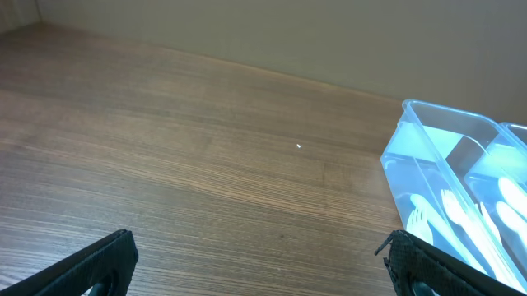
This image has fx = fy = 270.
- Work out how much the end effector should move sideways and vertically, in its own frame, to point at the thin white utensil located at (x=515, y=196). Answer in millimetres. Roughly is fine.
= right: 305, then down: 120
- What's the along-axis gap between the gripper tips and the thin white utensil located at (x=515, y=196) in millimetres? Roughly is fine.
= 192
